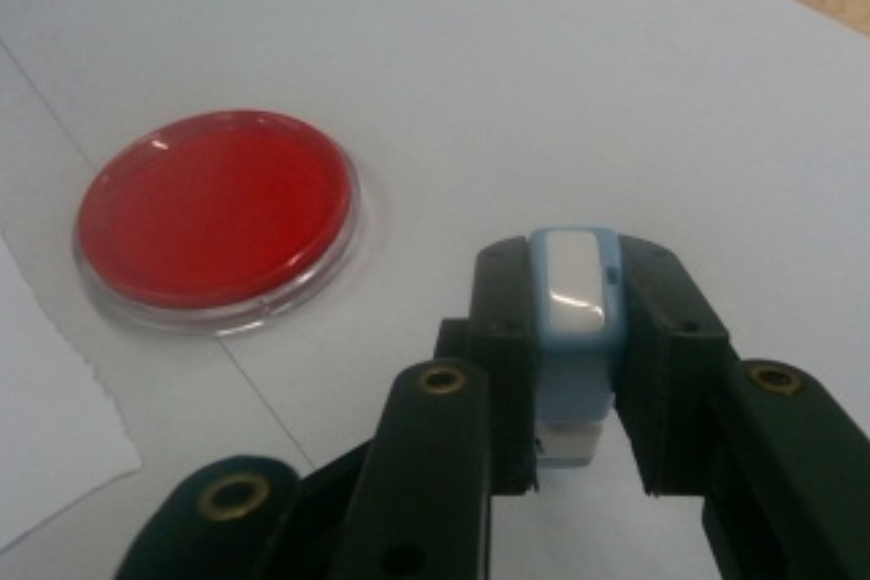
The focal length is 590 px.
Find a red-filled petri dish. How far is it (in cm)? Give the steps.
Location: (215, 231)
Opposite edges: (77, 222), (356, 222)
Size in the image = 356 - 77 = 279 px
Physical size ≈ 7.8 cm
Depth = focal length * physical size / size in the image = 590 * 7.8 / 279 = 16.5 cm
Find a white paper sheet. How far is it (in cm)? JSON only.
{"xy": [39, 448], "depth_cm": 14.1}
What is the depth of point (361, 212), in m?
0.192
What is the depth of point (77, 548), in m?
0.130
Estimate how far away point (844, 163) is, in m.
0.222
